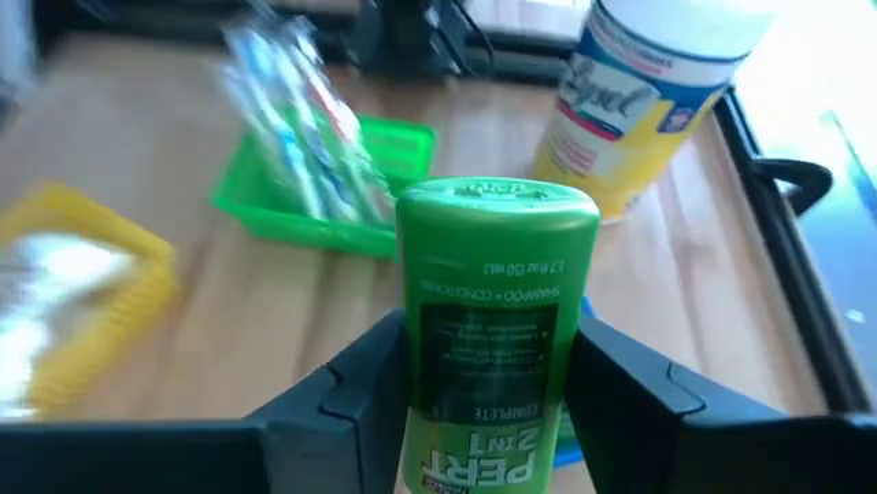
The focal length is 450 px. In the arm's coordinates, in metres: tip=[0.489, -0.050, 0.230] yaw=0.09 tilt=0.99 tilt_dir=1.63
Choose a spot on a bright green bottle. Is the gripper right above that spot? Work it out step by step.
Bright green bottle: pixel (498, 233)
Spot straight below the gripper: (489, 322)
Gap right in the image ≈ -0.004 m
Gap up in the image ≈ -0.004 m
Image right, in the arm's axes = (cos(yaw), sin(yaw)) = (cos(0.09), sin(0.09)) = (0.996, 0.090)
Image up, in the arm's axes = (-sin(yaw), cos(yaw)) = (-0.090, 0.996)
Move = gap right × image right + gap up × image up = -0.004 × (0.996, 0.090) + (-0.004) × (-0.090, 0.996) = (-0.004, -0.004) m
New position = tip + move = (0.489, -0.050) + (-0.004, -0.004) = (0.485, -0.054) m
Distance to move = √((-0.004)² + (-0.004)²) = 0.006 m
Lined up (within 0.02 m)? 0.006 < 0.02, so yes
